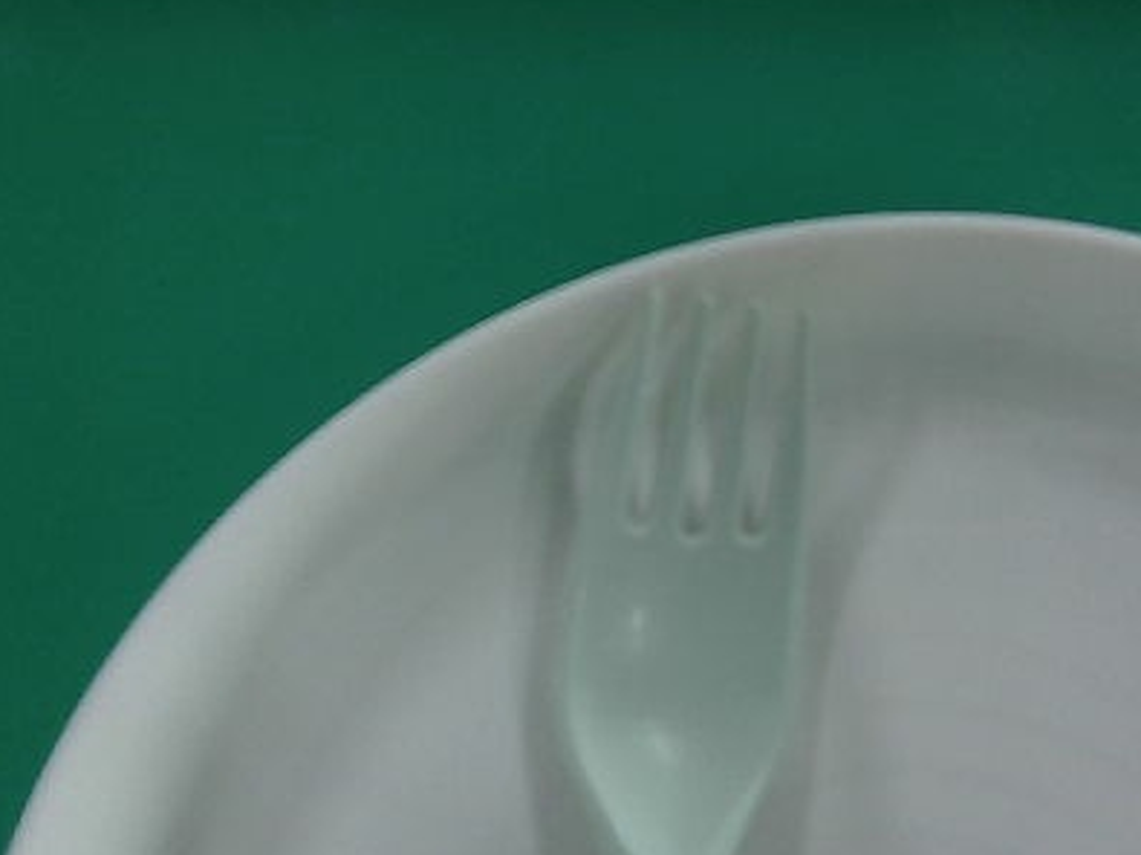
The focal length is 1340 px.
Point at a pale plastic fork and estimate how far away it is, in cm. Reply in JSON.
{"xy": [683, 634], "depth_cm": 14.1}
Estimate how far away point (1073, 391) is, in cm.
14.1
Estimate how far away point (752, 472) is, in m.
0.141
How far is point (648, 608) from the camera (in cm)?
14.1
